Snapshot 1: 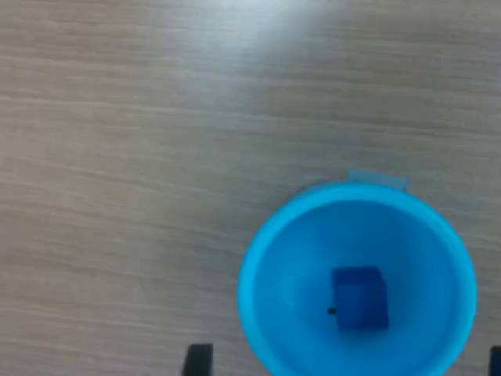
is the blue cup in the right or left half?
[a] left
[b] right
b
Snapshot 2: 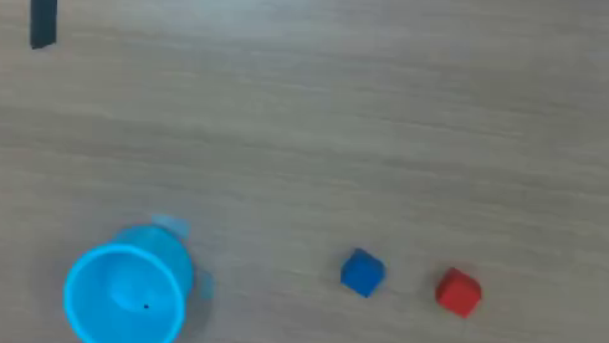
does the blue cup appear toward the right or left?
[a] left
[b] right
a
